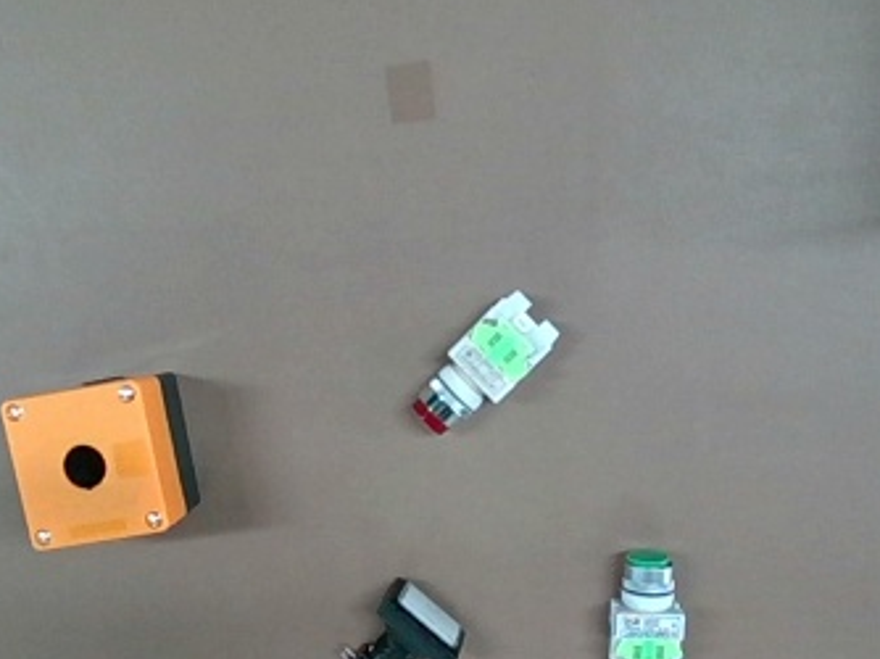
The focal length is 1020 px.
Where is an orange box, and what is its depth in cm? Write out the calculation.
Position in the image: (104, 465)
Edges: (16, 479), (187, 446)
Size in the image = sqrt((187 - 16)**2 + (479 - 446)**2) = 174 px
Real size ~ 8.6 cm
Distance from the camera = focal length * real size / size in the image = 1020 * 8.6 / 174 = 50.4 cm
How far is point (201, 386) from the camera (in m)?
0.560
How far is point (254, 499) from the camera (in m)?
0.571
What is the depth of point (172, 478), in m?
0.525
